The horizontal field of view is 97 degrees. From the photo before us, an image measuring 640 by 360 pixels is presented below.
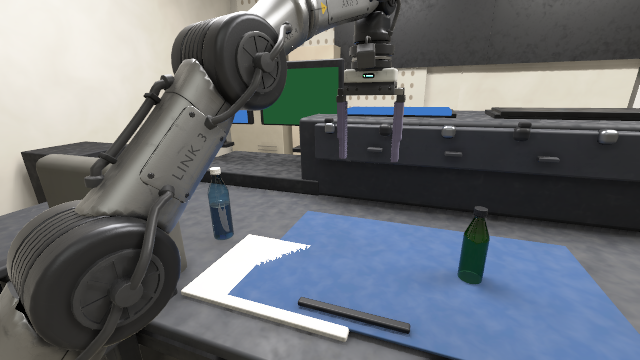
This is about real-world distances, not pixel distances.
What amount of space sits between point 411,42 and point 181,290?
318.6cm

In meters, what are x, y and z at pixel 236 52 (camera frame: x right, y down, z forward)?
(-0.063, -0.096, 0.214)

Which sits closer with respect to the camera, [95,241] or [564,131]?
[95,241]

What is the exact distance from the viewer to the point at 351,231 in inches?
40.68

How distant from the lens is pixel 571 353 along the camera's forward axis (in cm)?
55.3

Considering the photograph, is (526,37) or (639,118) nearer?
(639,118)

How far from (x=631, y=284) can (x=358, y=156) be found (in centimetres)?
90.1

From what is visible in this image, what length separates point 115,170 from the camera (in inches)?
7.62

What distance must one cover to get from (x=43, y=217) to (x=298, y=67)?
4.728 ft

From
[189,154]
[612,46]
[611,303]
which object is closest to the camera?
[189,154]

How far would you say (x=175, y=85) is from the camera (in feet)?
0.708

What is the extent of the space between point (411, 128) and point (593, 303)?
0.729 m

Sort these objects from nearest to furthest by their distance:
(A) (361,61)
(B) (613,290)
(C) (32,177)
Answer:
(A) (361,61), (B) (613,290), (C) (32,177)

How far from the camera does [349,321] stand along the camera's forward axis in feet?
2.093

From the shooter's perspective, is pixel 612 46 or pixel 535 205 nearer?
pixel 535 205

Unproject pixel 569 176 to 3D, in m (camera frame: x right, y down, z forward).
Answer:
(0.872, -0.012, 0.994)

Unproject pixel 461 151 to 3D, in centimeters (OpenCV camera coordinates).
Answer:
(54.1, -10.9, 108.7)

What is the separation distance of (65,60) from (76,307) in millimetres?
2781

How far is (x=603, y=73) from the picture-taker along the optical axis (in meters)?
2.663

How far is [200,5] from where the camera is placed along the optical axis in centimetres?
324.8

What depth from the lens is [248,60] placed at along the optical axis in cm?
22.4

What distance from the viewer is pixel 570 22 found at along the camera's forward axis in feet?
8.384

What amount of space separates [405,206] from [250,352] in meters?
0.900
